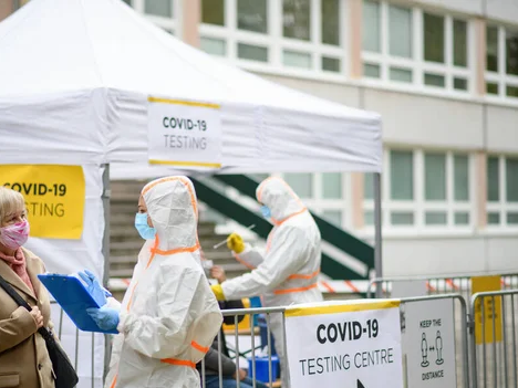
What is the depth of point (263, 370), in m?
6.555
